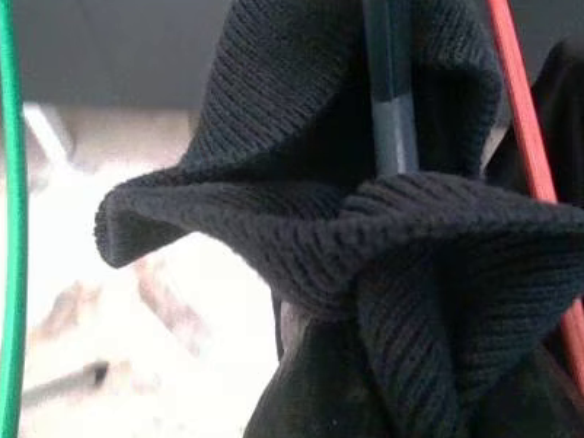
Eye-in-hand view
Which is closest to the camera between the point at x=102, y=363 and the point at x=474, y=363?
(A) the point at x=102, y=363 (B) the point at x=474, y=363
(B) the point at x=474, y=363

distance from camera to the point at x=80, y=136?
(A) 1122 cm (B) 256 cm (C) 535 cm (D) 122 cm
(D) 122 cm

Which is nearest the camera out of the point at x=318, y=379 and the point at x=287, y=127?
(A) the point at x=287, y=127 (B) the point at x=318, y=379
(B) the point at x=318, y=379

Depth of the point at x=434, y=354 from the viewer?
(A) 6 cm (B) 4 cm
(A) 6 cm

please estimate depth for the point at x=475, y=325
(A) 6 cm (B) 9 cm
(A) 6 cm

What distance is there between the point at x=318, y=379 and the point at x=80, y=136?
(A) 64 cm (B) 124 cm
(B) 124 cm

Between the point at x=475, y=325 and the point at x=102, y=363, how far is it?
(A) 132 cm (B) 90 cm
(B) 90 cm

